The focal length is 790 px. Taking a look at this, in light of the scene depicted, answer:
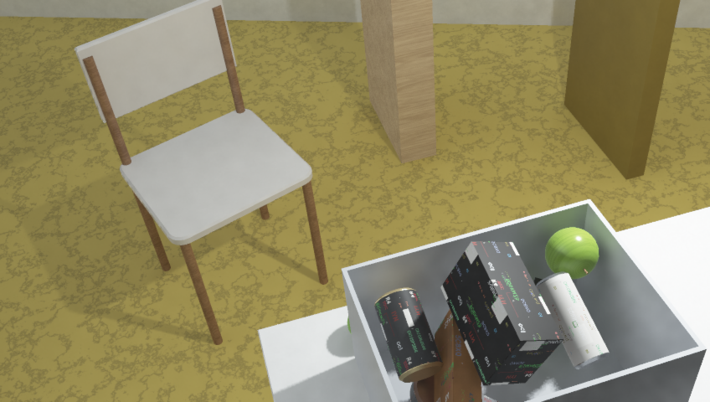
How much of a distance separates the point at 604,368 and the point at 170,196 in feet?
4.35

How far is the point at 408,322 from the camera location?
3.646 feet

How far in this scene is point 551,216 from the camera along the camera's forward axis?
1205 millimetres

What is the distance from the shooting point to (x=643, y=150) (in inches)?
104.15

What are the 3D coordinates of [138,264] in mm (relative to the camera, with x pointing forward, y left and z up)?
(2641, 725, -212)

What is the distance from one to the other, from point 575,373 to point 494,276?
1.025ft

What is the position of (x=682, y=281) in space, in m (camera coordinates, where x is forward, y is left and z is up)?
(1.360, -0.565, -0.139)

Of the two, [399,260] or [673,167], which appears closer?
[399,260]

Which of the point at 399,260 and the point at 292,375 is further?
the point at 292,375

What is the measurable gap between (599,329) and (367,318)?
0.39m

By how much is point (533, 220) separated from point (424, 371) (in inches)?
11.44

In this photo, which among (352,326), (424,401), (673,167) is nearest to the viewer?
(424,401)

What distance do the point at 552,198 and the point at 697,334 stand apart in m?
1.43

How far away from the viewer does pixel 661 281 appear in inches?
53.69

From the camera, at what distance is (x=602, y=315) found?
1266 mm

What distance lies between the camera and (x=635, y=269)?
1115 millimetres

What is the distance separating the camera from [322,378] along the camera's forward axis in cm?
128.1

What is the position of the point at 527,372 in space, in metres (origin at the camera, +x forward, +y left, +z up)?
(1.041, -0.228, -0.226)

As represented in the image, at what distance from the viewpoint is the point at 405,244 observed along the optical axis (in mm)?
2597

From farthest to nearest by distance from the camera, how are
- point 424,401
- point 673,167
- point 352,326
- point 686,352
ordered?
point 673,167 → point 352,326 → point 424,401 → point 686,352

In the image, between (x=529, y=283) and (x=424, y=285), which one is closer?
(x=529, y=283)

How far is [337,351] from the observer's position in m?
1.32

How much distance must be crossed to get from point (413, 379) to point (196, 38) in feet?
4.62
